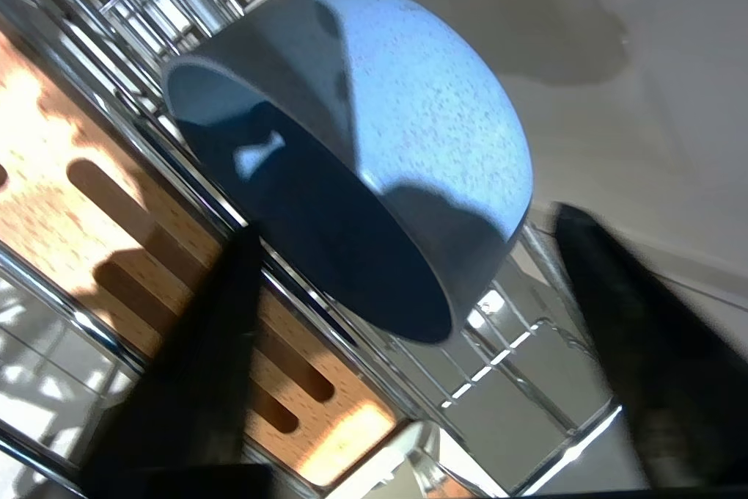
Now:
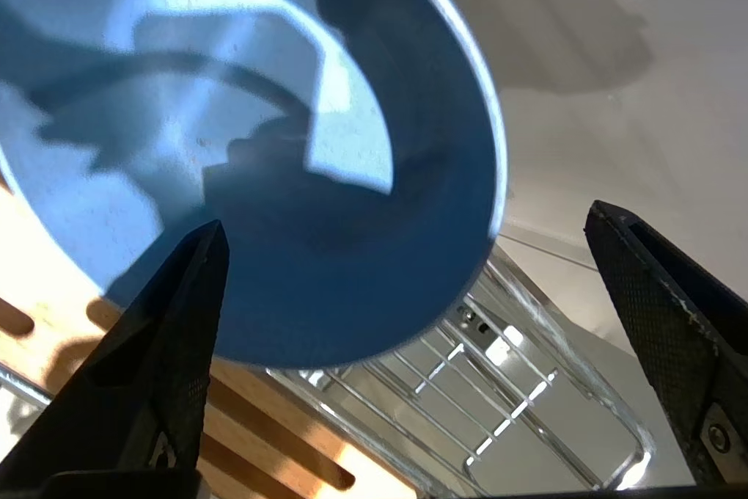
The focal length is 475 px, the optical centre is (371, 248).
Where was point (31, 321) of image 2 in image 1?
[5, 173]
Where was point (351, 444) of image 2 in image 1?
[335, 353]
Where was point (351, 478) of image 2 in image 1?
[331, 390]
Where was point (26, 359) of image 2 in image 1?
[0, 218]
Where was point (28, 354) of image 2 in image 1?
[1, 211]
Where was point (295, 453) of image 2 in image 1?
[276, 355]
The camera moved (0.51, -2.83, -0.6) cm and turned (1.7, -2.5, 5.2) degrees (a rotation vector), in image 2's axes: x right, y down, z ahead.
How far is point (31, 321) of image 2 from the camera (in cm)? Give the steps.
Same point in image 1: (5, 173)
Lens distortion: small
Corrected for the turn = (5, 173) rotated by (-1.7, 2.5, -5.2) degrees = (34, 221)
Shift in y = 221 - 321 = -100 px
Pixels from centre = 221 - 248 = -27 px
Depth = (focal length * move down - pixels from centre * move ahead) / shift = (475 * (-2.83) - (-27) * (-0.6)) / (-100) = (-1344.25 - 16.2) / (-100) = -1360.45 / (-100) = 13.6 cm
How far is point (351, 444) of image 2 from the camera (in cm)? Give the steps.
Same point in image 1: (335, 353)
Lens distortion: small
Corrected for the turn = (335, 353) rotated by (-1.7, 2.5, -5.2) degrees = (366, 370)
Shift in y = 370 - 444 = -74 px
Pixels from centre = 370 - 248 = 122 px
Depth = (focal length * move down - pixels from centre * move ahead) / shift = (475 * (-2.83) - 122 * (-0.6)) / (-74) = (-1344.25 - (-73.2)) / (-74) = -1271.05 / (-74) = 17.2 cm
